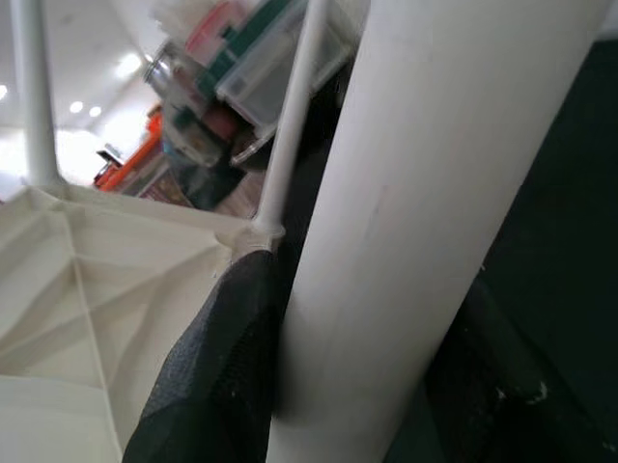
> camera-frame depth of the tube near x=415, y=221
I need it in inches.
2.3 in
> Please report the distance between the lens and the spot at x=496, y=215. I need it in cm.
6.3 cm
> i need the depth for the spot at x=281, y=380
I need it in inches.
3.0 in
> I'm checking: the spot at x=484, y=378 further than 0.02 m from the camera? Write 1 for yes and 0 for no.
1
